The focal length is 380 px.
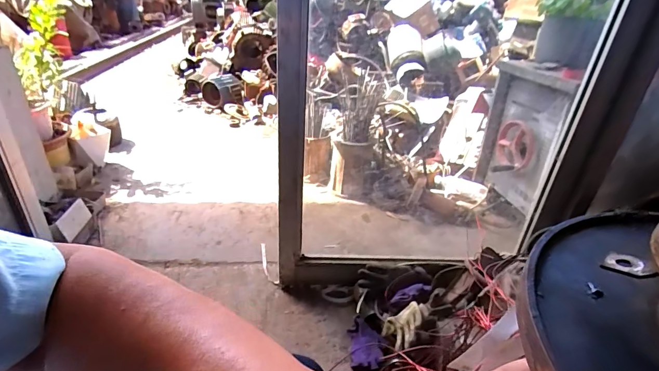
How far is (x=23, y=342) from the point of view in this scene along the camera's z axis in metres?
0.212

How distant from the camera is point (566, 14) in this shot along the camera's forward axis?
118.9 centimetres

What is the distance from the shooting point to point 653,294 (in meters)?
0.182

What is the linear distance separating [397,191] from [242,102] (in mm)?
1653

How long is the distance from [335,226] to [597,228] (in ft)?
4.124

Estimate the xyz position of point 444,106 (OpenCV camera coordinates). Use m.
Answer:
(0.573, -0.396, 1.887)

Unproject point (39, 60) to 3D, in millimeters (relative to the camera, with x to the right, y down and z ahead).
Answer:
(-1091, -472, 1420)

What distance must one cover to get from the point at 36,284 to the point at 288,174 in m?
0.872

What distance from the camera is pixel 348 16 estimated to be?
8.715 feet

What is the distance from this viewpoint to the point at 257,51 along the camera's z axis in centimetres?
274.0

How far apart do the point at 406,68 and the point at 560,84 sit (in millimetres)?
1641

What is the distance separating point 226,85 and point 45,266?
2.321 metres

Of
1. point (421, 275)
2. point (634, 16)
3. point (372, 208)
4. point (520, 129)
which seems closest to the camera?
point (634, 16)

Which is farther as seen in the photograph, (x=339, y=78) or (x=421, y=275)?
(x=339, y=78)

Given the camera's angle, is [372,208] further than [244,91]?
No

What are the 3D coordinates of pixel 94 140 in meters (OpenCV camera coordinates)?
(-0.991, -0.190, 1.595)

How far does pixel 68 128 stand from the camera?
1.537 m

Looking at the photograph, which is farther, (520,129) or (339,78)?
(339,78)

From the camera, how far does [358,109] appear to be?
4.873 feet

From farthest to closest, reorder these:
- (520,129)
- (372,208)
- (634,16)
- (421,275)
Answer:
(372,208), (520,129), (421,275), (634,16)

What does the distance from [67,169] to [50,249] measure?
1.536 metres

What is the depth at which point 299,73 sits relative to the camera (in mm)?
855

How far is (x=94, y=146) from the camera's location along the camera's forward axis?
162.0 centimetres
